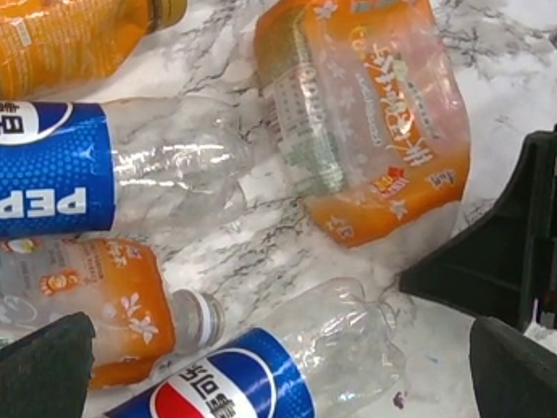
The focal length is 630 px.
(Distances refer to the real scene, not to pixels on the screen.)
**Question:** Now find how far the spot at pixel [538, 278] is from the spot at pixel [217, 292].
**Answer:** 16.4 cm.

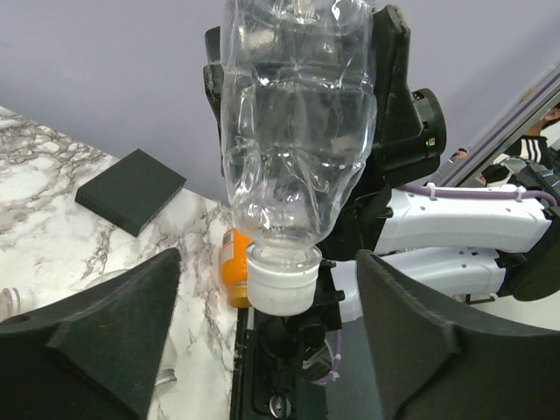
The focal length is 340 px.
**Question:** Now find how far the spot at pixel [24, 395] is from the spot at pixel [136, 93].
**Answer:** 58.5 cm.

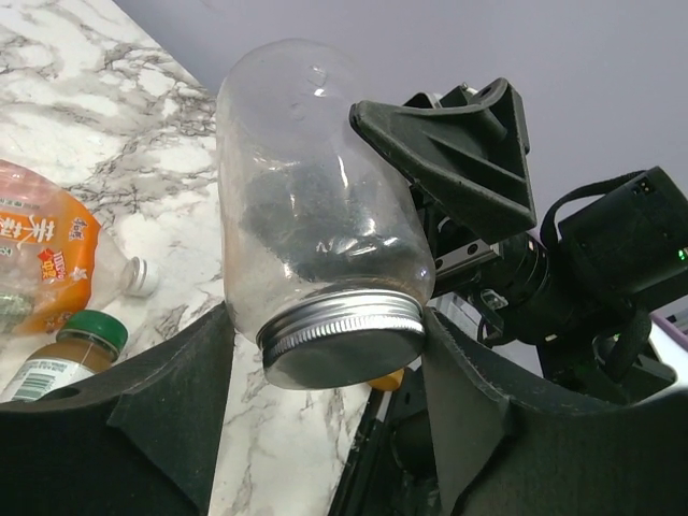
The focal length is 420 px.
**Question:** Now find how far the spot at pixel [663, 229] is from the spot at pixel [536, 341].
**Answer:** 9.9 cm.

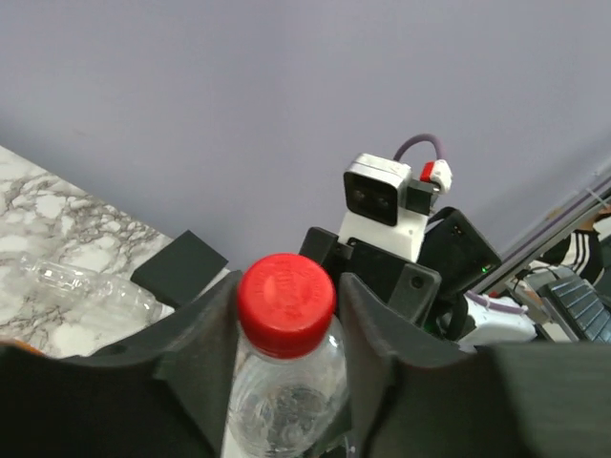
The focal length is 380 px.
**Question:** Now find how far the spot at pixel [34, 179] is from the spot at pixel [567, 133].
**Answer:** 88.3 cm.

